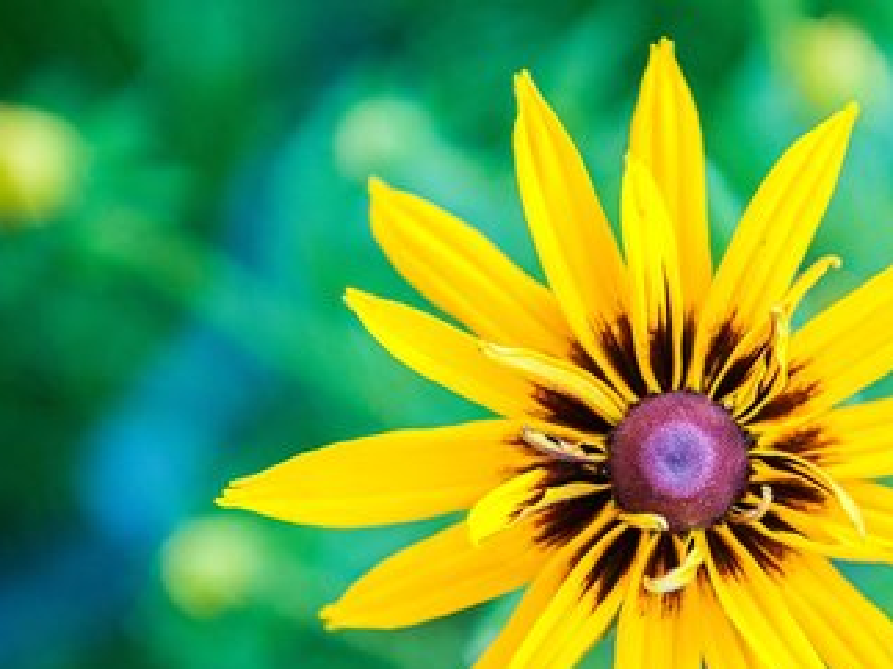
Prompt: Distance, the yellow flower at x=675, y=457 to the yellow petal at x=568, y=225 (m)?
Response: Best guess: 0.027m.

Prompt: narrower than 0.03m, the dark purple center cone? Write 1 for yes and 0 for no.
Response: 1

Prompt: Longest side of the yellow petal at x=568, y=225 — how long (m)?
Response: Around 0.033m, longest side.

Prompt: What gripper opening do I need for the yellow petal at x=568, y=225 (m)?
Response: Roughly 0.007m.

